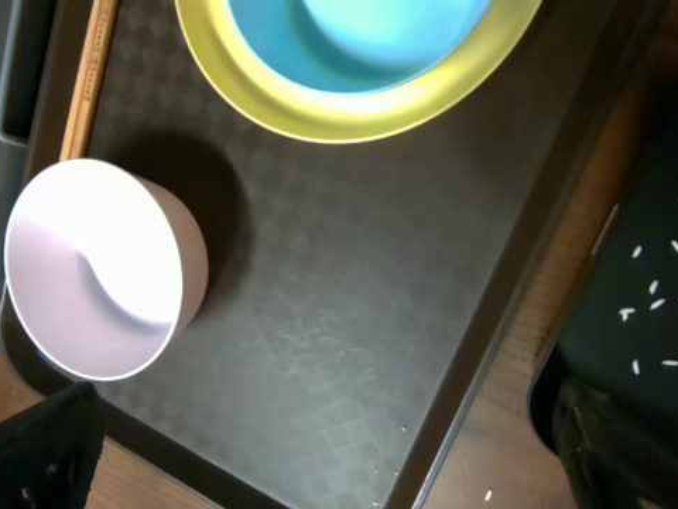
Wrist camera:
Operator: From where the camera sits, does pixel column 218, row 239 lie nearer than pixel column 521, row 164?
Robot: No.
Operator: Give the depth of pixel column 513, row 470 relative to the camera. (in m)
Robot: It's 0.242 m away.
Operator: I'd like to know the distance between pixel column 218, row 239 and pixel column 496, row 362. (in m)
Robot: Around 0.167 m.
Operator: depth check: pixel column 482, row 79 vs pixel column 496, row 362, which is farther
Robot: That's pixel column 496, row 362.
